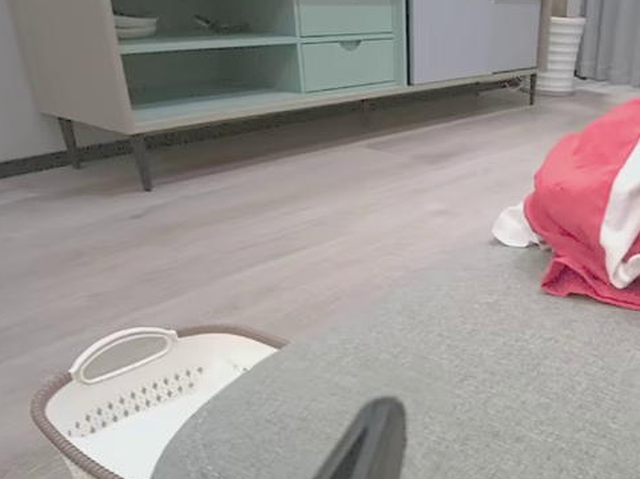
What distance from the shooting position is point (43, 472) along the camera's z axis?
0.853 m

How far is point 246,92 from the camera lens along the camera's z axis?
217.6 cm

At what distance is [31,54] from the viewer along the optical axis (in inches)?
77.76

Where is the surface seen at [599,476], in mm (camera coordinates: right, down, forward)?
(102, 89, 224)

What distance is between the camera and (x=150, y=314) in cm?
123.7

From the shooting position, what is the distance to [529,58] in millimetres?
3001

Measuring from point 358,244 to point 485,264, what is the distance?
3.487ft

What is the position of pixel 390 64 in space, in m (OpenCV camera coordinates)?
(0.248, -0.592, 2.393)

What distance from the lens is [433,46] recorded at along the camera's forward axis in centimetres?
249.3

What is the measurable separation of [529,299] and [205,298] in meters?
0.978

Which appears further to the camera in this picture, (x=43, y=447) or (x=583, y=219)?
(x=43, y=447)

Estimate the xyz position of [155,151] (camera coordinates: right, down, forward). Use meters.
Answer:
(-0.468, -0.250, 2.279)

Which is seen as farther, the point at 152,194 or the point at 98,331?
the point at 152,194

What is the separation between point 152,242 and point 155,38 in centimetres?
65.6

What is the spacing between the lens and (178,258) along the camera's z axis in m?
1.476

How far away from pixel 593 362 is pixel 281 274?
1100mm

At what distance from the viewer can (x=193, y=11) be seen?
218.3cm

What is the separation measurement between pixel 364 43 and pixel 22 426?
168.2 centimetres

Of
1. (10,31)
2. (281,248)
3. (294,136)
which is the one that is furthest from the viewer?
(294,136)

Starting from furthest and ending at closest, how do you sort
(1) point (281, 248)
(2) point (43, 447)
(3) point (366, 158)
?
1. (3) point (366, 158)
2. (1) point (281, 248)
3. (2) point (43, 447)

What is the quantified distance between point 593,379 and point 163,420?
24.98 inches

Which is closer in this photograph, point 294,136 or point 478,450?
point 478,450

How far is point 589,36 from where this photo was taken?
396.9 centimetres
